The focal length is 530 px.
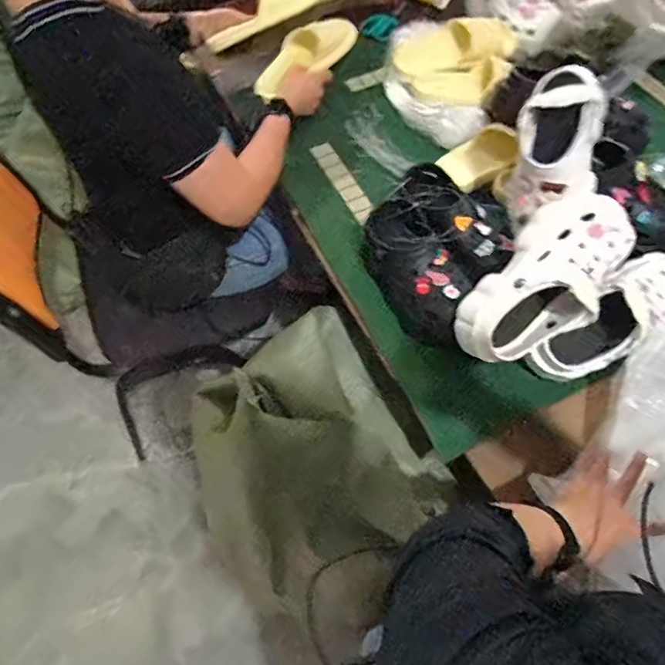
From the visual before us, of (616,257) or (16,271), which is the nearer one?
(616,257)

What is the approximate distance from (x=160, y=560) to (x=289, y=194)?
89.2 cm

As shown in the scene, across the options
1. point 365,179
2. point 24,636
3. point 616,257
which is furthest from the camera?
point 24,636

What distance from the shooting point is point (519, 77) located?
0.890 metres

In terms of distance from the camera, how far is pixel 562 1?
3.334 ft

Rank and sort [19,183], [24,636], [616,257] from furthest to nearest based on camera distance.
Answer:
[24,636] > [19,183] > [616,257]

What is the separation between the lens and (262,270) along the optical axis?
1.066m

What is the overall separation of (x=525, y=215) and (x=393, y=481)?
432 millimetres

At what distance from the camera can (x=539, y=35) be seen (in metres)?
0.988

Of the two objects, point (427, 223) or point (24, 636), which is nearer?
point (427, 223)

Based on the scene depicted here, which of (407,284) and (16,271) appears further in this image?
(16,271)

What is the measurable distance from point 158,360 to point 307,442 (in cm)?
49.0

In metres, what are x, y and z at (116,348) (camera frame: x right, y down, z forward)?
(-0.436, 0.032, 1.077)

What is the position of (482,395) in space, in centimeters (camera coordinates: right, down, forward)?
(20.9, 8.8, 74.3)

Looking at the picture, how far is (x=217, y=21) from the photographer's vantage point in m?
0.970

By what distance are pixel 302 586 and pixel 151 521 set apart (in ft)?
2.047

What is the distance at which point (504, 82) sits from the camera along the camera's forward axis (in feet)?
2.964

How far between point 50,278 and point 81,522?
0.622 metres

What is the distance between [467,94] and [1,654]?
60.75 inches

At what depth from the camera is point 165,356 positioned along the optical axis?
1.104m

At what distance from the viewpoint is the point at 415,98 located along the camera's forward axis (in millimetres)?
972

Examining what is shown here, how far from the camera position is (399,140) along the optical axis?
3.216ft

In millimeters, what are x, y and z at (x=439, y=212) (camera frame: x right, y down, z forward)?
(158, -177, 788)
